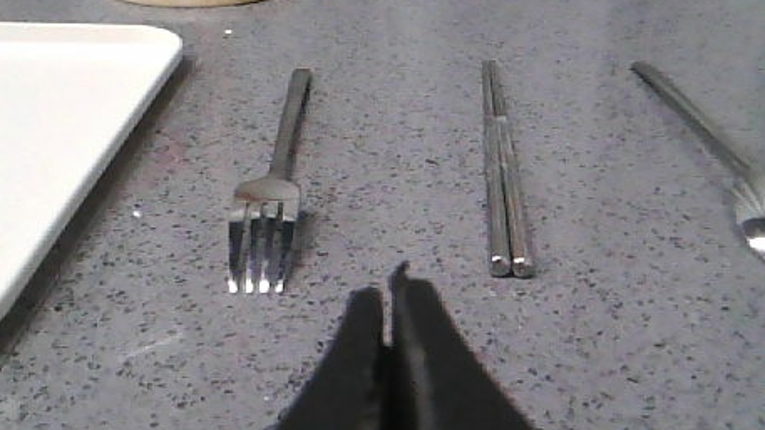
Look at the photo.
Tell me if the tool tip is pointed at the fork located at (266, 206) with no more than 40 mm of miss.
no
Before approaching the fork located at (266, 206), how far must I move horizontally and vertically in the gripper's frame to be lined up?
43 mm left; 58 mm down
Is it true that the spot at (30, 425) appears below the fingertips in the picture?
yes
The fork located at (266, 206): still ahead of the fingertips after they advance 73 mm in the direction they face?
yes
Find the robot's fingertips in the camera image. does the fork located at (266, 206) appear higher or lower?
higher
